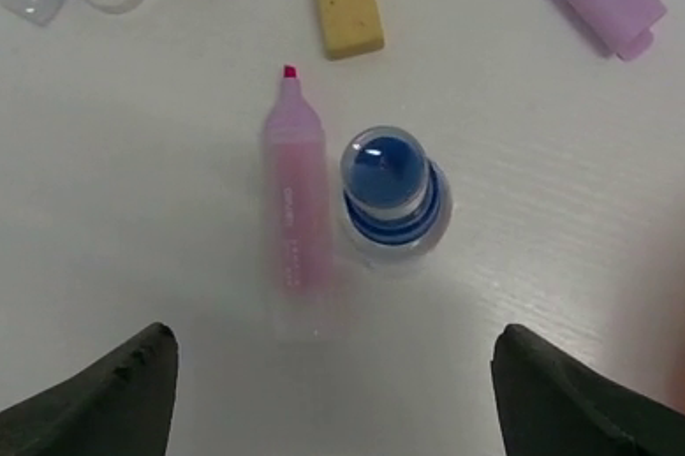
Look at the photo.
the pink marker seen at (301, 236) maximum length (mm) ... 103
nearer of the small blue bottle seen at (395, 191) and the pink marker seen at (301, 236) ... small blue bottle
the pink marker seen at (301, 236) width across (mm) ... 24
